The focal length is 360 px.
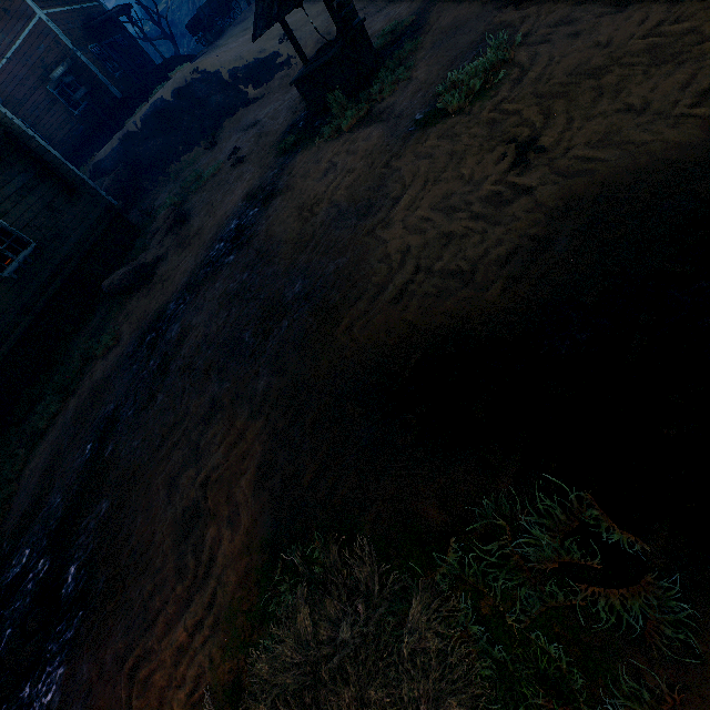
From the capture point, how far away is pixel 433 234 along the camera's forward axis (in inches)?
134

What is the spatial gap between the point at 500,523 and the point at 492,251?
2051 mm

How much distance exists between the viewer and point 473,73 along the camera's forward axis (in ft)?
14.9

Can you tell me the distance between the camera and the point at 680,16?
10.7 feet

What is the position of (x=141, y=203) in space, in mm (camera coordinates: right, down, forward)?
(-9982, -7078, 16594)

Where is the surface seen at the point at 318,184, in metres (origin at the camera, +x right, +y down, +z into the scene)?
(-0.61, -2.87, 5.98)

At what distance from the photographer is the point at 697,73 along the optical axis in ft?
9.12

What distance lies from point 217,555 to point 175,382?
110 inches

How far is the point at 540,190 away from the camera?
296cm

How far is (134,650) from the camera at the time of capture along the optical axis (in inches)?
108

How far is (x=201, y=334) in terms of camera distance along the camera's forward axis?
526 centimetres

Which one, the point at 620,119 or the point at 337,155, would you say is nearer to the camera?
the point at 620,119

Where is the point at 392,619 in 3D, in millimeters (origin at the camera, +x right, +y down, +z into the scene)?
(190, 1352, 1813)

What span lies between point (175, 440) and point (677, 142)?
5251mm

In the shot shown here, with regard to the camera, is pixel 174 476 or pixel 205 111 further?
pixel 205 111

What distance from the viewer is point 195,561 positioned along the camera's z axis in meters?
2.88

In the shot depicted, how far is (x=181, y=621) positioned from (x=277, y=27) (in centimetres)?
2069

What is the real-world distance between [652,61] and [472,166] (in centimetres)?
166

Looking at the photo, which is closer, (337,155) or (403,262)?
(403,262)

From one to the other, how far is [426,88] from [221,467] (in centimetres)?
607

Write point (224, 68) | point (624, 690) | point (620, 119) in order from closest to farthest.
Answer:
point (624, 690)
point (620, 119)
point (224, 68)

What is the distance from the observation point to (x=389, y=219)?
3.98 m

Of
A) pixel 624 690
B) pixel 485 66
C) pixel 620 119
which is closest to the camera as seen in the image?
pixel 624 690
